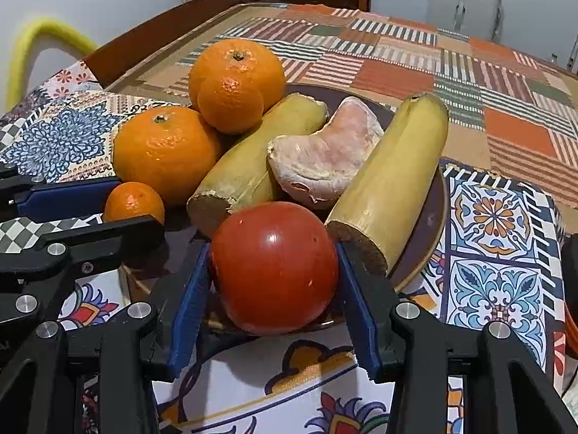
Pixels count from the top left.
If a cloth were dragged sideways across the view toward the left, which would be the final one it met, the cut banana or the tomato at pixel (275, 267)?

the tomato

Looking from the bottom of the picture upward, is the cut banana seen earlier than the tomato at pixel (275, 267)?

no

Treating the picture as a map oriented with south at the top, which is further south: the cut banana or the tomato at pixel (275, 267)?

the cut banana

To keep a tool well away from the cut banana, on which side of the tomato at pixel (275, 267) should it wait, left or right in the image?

left

